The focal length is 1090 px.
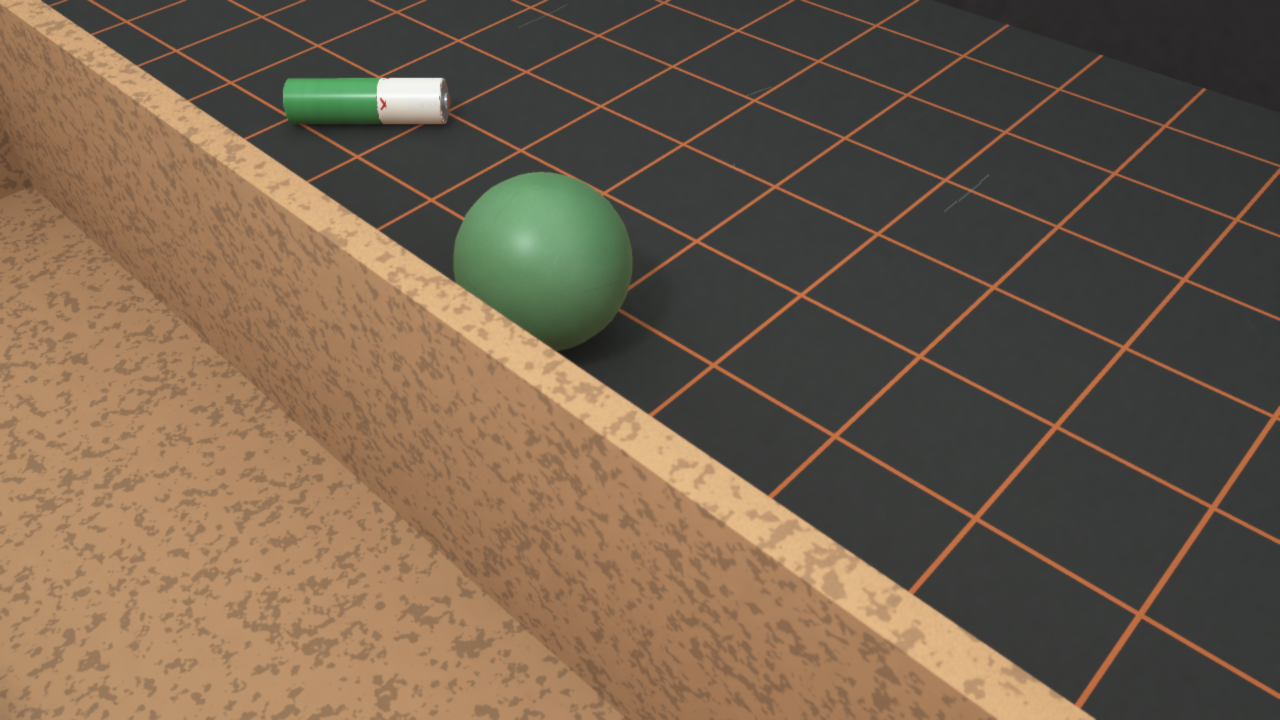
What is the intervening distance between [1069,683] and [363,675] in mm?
130

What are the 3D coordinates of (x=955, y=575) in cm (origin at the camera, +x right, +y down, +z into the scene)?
(6.3, 4.3, 22.0)

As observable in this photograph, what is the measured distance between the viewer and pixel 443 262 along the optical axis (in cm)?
29.9

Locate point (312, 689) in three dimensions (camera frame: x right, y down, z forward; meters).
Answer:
(-0.060, 0.060, 0.200)

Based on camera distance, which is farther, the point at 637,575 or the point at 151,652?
the point at 151,652

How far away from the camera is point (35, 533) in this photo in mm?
228

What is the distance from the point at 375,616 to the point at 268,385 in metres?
0.07

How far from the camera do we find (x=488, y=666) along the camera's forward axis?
0.666 feet

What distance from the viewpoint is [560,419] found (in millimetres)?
153

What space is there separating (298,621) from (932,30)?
30.3 centimetres

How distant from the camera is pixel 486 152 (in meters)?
0.34

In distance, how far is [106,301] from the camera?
284 mm

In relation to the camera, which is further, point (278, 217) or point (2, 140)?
point (2, 140)

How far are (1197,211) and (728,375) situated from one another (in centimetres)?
15.2

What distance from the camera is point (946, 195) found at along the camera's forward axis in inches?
12.53

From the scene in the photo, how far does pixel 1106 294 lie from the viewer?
0.931 ft

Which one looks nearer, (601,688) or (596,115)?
(601,688)
